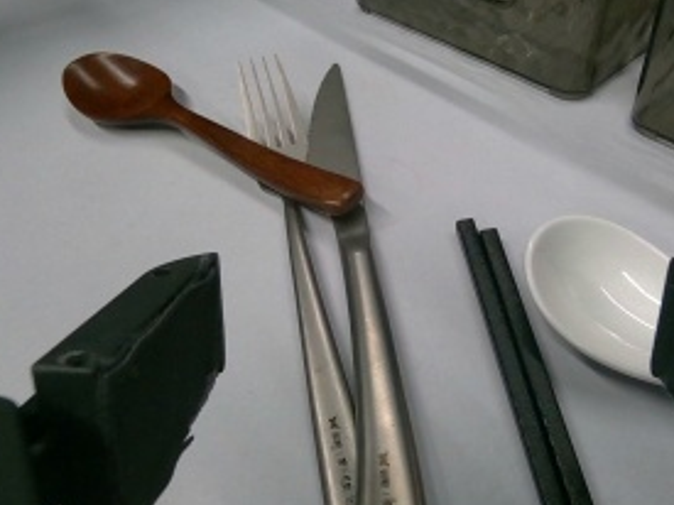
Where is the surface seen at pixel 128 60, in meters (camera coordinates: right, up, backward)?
(-0.099, 0.092, -0.261)

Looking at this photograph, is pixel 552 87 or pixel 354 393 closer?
pixel 354 393

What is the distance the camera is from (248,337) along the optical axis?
16.5 centimetres

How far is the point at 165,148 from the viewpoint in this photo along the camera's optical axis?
239 mm

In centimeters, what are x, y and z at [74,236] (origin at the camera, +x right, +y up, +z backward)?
(-9.9, 0.6, -21.1)

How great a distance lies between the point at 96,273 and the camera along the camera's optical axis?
7.73 inches

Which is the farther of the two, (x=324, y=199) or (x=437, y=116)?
(x=437, y=116)

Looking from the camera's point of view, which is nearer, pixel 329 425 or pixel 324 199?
pixel 329 425

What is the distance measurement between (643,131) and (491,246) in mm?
84

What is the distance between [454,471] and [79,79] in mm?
235

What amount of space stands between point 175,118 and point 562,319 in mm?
176

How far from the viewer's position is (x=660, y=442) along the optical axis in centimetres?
12.1

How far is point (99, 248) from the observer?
0.204 metres

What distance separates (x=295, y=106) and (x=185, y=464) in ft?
0.513

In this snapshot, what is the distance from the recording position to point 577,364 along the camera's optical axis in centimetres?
13.8

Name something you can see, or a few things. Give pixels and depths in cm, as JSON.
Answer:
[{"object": "wooden spoon", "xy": [197, 131], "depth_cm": 22.2}]

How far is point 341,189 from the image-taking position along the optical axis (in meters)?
0.179

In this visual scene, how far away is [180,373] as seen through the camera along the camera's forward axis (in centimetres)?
7.6
